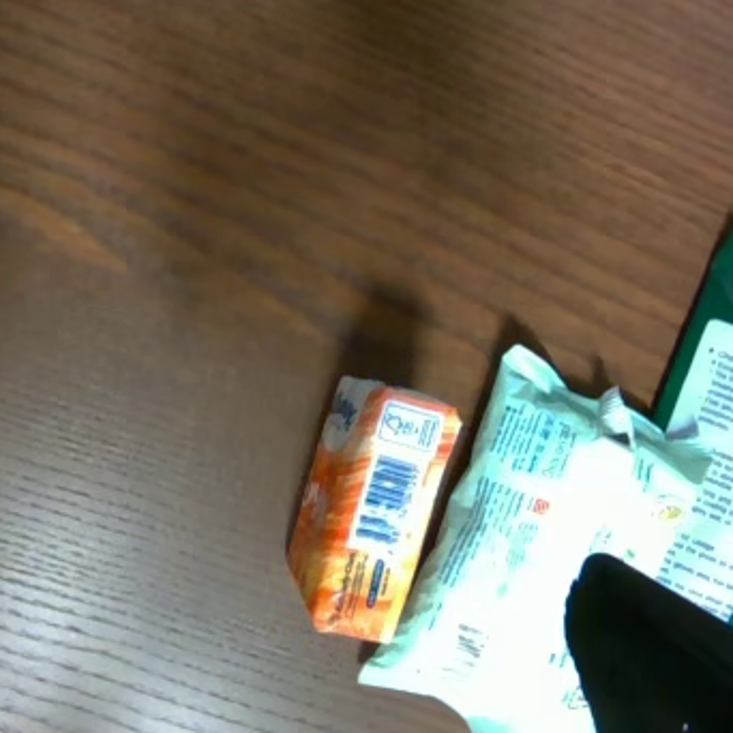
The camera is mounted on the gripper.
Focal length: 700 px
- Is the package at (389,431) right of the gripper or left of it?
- right
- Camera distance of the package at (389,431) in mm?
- 203mm
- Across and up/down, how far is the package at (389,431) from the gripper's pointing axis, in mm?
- right: 35mm, down: 39mm
